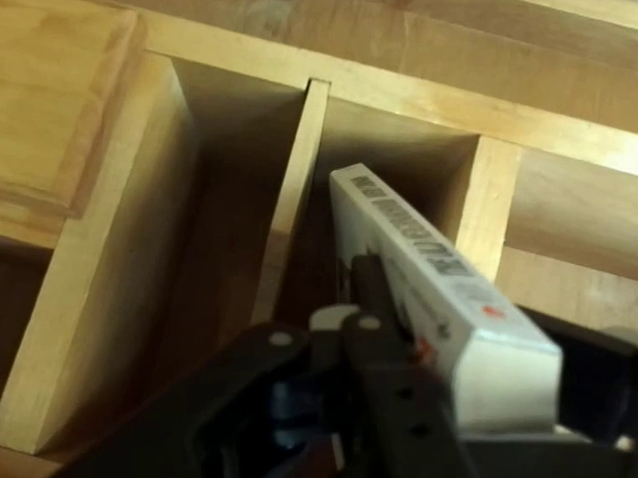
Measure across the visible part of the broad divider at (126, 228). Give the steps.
Physical size ≈ 15.8 cm
Endpoints: (42, 451), (180, 86)
Size in pixels = √((180 − 42)² + (451 − 86)²) = 390 px
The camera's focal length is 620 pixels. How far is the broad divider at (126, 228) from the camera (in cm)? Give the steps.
Distance from the camera = focal length × physical size / size in pixels = 620 × 15.8 / 390 = 25.1 cm
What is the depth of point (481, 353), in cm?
10.9
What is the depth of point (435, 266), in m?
0.140
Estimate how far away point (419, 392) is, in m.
0.097
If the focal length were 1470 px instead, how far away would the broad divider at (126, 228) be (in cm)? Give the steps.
Distance from the camera = focal length × physical size / size in pixels = 1470 × 15.8 / 390 = 59.6 cm
